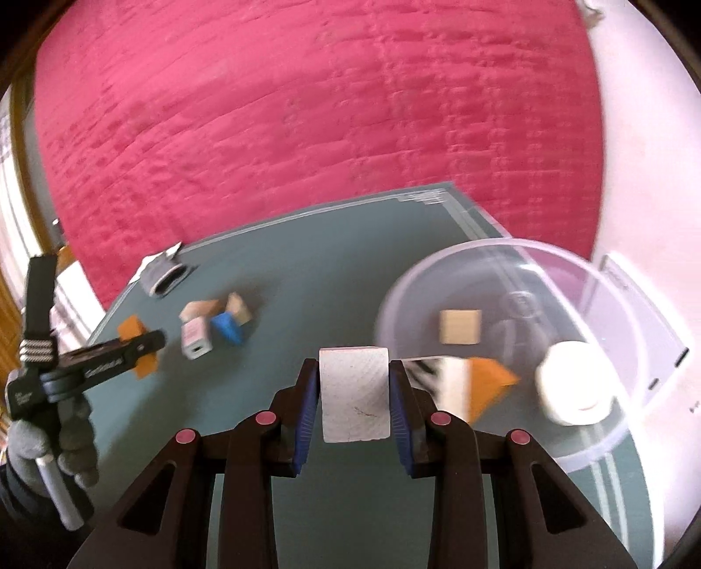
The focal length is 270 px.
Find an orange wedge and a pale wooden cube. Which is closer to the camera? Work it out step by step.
Orange wedge: at (489, 383), depth ≈ 14.6 cm
Pale wooden cube: at (460, 326), depth ≈ 20.6 cm
Compare the depths: 14.6 < 20.6
Answer: orange wedge
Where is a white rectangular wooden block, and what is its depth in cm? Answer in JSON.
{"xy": [354, 396], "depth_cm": 10.9}
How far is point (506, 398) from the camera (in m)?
0.16
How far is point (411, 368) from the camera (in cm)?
16.2
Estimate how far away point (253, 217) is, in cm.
55.2
